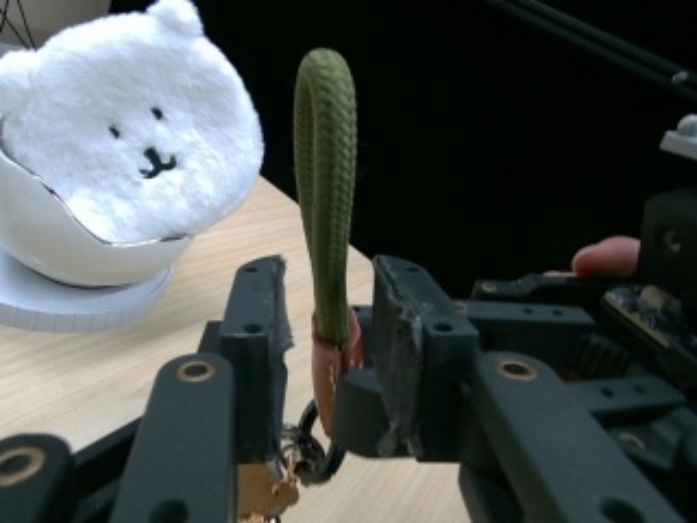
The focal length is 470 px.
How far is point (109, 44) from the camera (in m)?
0.241
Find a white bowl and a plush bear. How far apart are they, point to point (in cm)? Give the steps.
White bowl: at (33, 225), depth ≈ 23.7 cm
Plush bear: at (129, 123), depth ≈ 26.3 cm
Gap in the image plane ≈ 7.1 cm
Depth gap = 26.3 - 23.7 = 2.6 cm
Straight-line distance = √(gap in the image plane² + depth gap²) = √(7.1² + 2.6²) = 7.6 cm
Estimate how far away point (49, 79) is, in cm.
22.9
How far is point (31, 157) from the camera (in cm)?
23.6
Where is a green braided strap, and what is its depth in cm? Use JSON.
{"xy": [325, 92], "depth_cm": 8.5}
